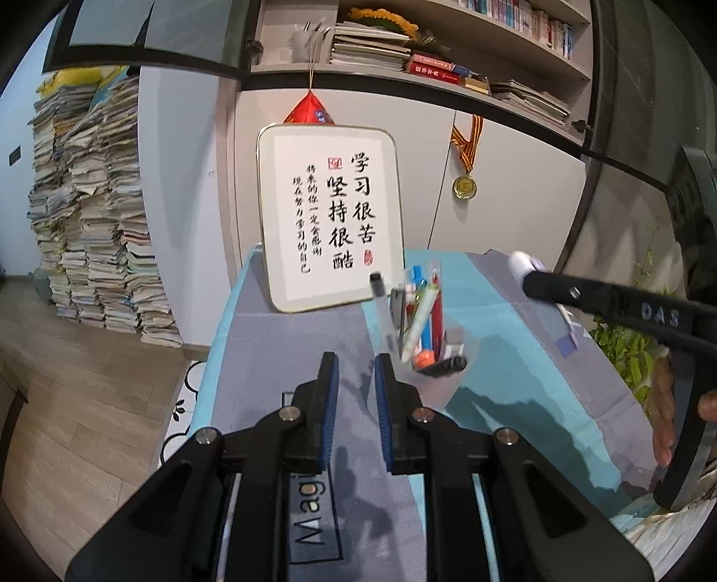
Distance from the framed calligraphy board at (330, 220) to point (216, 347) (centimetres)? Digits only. 20.5
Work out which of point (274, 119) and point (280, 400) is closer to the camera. point (280, 400)
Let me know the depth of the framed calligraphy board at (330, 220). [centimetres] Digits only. 33.5
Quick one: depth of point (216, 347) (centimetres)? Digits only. 27.3
